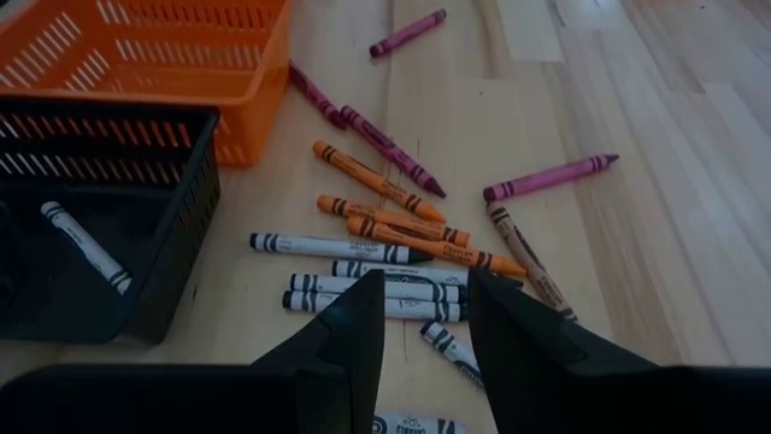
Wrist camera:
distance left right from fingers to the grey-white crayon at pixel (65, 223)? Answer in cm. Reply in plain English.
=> Measured left/right from the fingertips, the grey-white crayon at pixel (65, 223) sits 17.5 centimeters left.
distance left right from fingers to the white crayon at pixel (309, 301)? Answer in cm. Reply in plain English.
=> Measured left/right from the fingertips, the white crayon at pixel (309, 301) sits 4.8 centimeters left.
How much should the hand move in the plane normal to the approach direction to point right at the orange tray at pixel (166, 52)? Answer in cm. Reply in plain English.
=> Aligning the claw with the orange tray at pixel (166, 52) in the tool frame takes 16.9 centimeters left and 6.9 centimeters up.
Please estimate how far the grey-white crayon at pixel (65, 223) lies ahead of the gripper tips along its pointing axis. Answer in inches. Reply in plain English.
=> Counting only the direction the gripper points, the grey-white crayon at pixel (65, 223) is ahead of the jaw tips by 3.4 inches.
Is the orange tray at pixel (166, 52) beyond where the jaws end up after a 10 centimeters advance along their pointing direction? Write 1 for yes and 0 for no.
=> 1
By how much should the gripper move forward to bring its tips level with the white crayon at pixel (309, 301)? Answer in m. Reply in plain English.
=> Along where the gripper points, the separation between its tips and the white crayon at pixel (309, 301) is 0.058 meters.
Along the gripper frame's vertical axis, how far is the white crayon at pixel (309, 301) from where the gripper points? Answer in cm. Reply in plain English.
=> The up/down move of the end effector in its own frame that lines it up with the white crayon at pixel (309, 301) is 4.3 centimeters down.
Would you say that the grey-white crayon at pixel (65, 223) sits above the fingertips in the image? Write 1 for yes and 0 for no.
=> 1.
